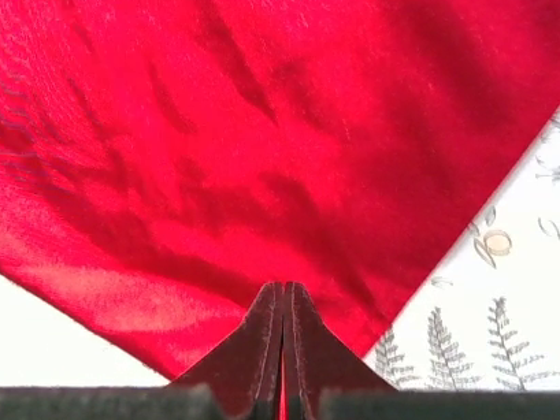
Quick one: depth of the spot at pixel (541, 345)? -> 0.161 m
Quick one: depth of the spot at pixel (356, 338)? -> 0.183 m
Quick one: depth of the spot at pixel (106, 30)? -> 0.161 m
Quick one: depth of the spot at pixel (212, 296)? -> 0.198 m
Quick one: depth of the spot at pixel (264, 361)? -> 0.089 m
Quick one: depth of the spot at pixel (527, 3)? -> 0.120 m
